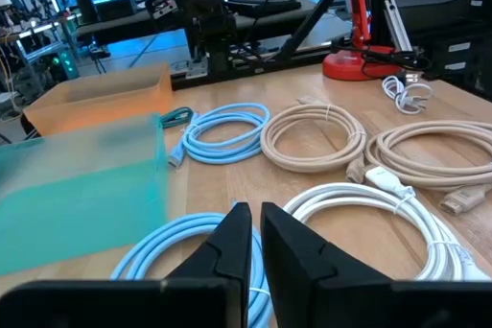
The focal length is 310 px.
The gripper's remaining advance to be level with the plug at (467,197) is 14.9 cm.
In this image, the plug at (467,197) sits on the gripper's right.
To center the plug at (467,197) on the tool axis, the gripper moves 20.5 cm to the right and 6.9 cm down.
